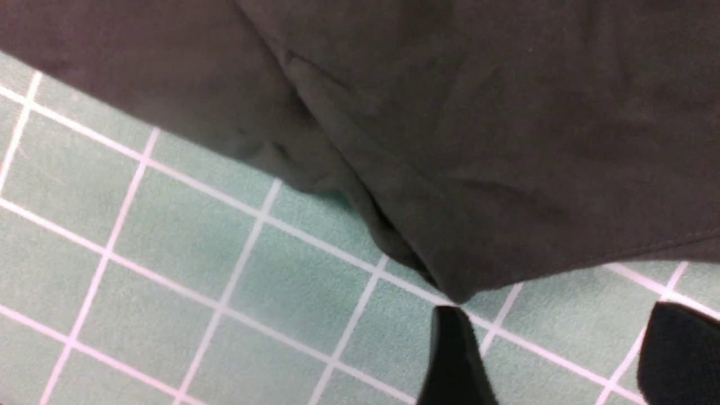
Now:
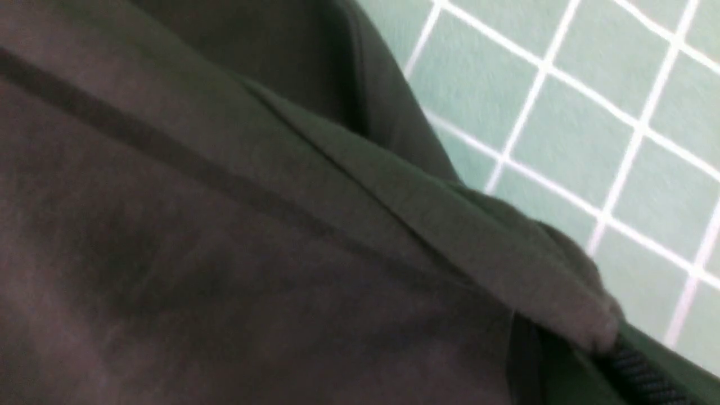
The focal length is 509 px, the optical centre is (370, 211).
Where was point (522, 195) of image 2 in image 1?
out of view
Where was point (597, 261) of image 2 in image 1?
out of view
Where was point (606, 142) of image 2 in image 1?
out of view
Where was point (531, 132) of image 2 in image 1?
out of view
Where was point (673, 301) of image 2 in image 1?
out of view
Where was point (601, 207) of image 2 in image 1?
out of view
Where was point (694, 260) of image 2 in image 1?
out of view
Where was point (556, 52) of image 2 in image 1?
out of view
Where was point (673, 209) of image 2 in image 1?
out of view
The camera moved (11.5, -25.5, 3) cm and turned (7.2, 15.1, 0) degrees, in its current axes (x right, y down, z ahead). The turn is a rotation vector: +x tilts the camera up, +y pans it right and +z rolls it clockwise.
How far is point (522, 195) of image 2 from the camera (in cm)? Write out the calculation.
Same point in image 1: out of view, so can't triangulate
Depth by eye: about 19.4 cm
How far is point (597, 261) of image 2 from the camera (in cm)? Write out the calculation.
Same point in image 1: out of view, so can't triangulate
Depth by eye: about 20.0 cm
